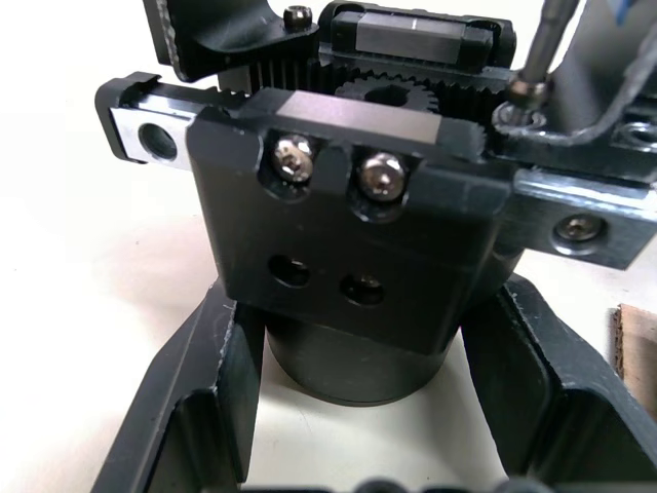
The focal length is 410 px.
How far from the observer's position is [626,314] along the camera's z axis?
0.103 metres

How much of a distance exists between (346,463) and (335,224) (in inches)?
2.25

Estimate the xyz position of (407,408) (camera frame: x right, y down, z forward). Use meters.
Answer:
(0.018, 0.037, 0.089)

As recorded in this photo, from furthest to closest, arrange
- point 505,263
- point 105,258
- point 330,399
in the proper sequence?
point 105,258, point 330,399, point 505,263

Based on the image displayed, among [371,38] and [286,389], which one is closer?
[371,38]

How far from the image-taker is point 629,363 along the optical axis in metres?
0.093

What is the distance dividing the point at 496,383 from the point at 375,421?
30mm

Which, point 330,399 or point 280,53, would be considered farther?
point 330,399

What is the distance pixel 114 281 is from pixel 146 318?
0.055 ft

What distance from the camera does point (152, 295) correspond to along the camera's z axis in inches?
4.18

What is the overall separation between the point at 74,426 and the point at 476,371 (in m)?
0.083

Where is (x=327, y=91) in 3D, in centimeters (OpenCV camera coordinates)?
(0.0, -2.6, 7.1)

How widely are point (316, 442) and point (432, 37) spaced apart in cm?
8.0

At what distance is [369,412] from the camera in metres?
0.088

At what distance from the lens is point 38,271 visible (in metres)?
0.111

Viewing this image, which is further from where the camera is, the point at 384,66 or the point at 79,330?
the point at 79,330

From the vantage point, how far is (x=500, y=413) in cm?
6.8

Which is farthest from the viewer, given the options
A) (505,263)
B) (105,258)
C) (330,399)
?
(105,258)

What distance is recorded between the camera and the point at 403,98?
62 millimetres

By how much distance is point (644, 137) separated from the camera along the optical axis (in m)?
0.047

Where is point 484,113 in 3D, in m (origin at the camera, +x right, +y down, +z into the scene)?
(0.026, -0.021, 0.066)

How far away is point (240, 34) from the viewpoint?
6.6cm
